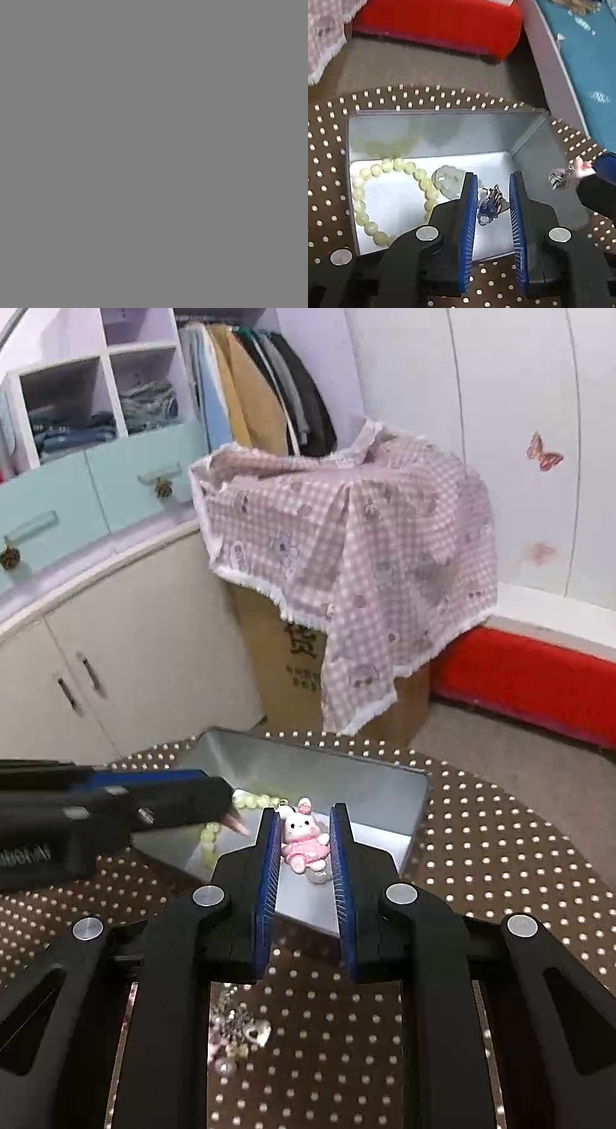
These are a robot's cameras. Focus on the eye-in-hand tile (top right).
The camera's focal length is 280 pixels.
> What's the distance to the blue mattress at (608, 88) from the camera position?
Its depth is about 36 in.
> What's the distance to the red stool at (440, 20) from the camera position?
Its depth is about 44 in.
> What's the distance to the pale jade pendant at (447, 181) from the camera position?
Its depth is about 9 in.
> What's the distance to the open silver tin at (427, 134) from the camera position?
Its depth is about 8 in.
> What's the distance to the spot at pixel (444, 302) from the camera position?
Its depth is about 7 in.
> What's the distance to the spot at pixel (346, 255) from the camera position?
Its depth is about 3 in.
